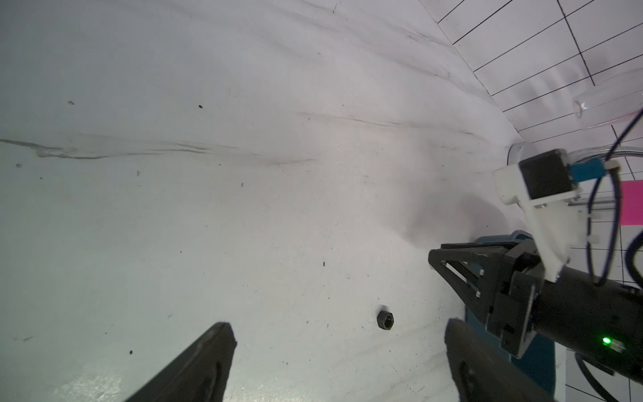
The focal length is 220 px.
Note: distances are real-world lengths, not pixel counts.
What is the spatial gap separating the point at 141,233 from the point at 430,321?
0.35m

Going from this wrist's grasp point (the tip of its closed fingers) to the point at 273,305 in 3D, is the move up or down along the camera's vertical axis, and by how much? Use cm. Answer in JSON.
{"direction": "down", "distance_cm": 4.0}

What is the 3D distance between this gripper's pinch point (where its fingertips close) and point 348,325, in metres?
0.17

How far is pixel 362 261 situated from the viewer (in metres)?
0.27

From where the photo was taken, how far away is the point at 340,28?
0.28 metres

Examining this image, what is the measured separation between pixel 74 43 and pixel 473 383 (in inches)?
11.22

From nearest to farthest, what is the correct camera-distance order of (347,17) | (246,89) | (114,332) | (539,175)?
(114,332), (539,175), (246,89), (347,17)

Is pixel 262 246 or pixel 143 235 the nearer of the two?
pixel 143 235

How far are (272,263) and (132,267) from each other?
4.01 inches

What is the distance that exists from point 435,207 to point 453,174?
8.1 centimetres

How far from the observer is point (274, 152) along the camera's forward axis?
0.22 metres

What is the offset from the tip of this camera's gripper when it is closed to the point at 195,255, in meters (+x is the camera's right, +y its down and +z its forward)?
(-0.106, -0.009, 0.085)

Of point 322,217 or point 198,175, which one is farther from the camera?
point 322,217

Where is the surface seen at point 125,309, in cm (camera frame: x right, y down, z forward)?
(-14.0, 7.0, 15.5)

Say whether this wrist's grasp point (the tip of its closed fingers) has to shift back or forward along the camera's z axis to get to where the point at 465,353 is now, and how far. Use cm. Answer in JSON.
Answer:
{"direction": "back", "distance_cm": 1.8}

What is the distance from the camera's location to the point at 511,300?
7.11 inches

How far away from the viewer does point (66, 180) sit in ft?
0.48

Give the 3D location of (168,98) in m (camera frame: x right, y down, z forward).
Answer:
(-0.129, -0.077, 0.180)

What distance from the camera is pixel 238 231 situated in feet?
0.65

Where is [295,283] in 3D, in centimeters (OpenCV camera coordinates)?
(-3.2, 7.6, 22.2)

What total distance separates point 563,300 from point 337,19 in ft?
1.17

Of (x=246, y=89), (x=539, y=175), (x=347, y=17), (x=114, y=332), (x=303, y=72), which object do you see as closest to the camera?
(x=114, y=332)

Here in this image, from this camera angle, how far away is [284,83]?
0.23 metres

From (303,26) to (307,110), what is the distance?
93 mm

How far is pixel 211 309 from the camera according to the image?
0.18 m

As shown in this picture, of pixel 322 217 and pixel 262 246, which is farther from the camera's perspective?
pixel 322 217

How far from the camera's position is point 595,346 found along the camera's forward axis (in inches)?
6.55
